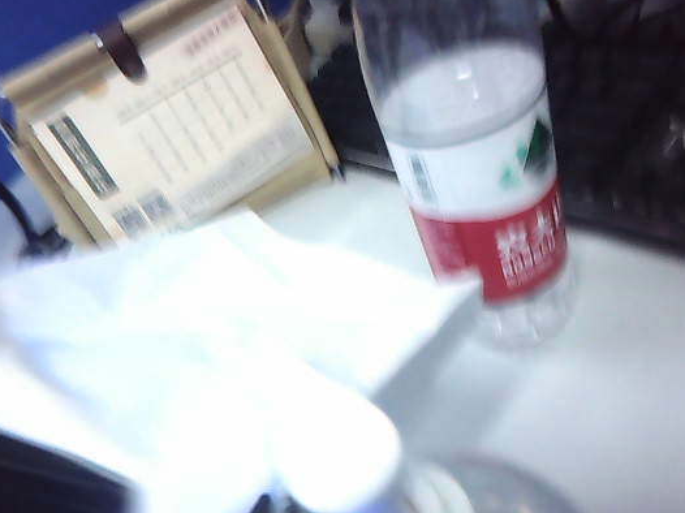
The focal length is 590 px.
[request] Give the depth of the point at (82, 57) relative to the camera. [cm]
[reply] Along the camera's viewing axis, the point at (82, 57) is 39.5 centimeters out.
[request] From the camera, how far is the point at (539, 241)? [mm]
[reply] In this image, the depth of the point at (539, 241) is roughly 242 millimeters.
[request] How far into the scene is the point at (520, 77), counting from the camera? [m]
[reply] The depth of the point at (520, 77) is 0.201 meters.
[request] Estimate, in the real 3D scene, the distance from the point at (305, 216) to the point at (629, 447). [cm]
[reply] As the crow flies, the point at (305, 216) to the point at (629, 447) is 26.1 centimeters.
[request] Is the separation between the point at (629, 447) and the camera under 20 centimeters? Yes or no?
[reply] no
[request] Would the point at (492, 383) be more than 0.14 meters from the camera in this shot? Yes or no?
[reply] yes
